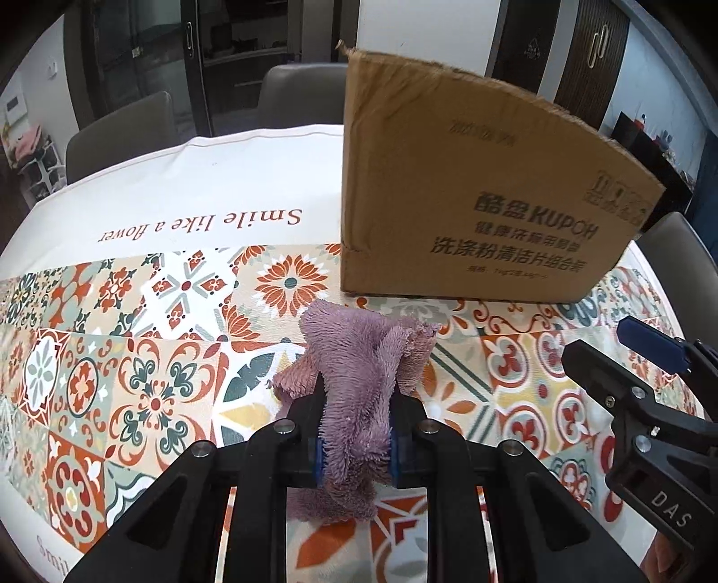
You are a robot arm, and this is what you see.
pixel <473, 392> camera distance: 0.163 m
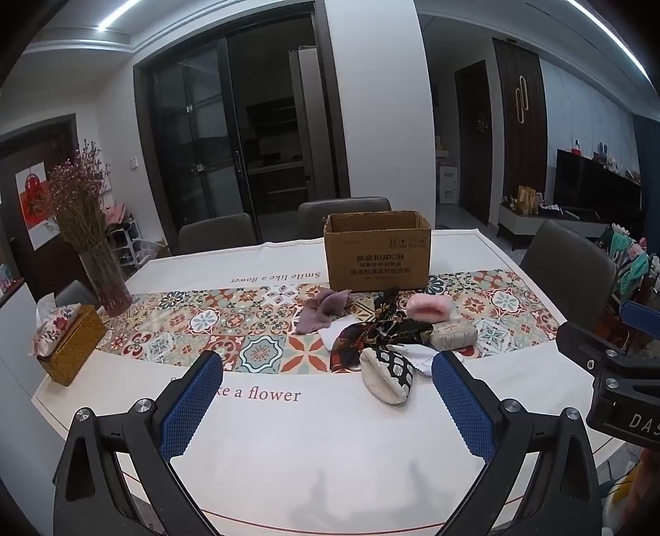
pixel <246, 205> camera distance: 1.776 m
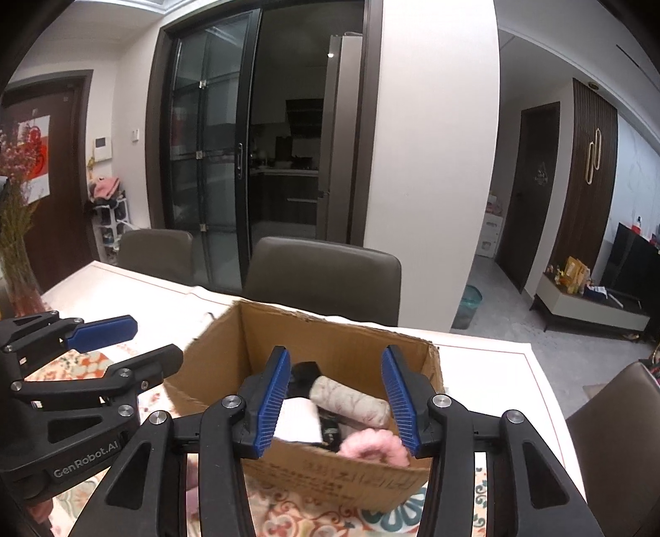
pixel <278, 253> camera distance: 0.616 m
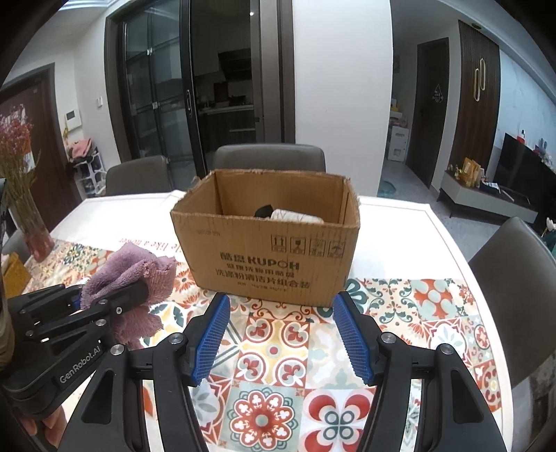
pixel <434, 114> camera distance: 1.895 m
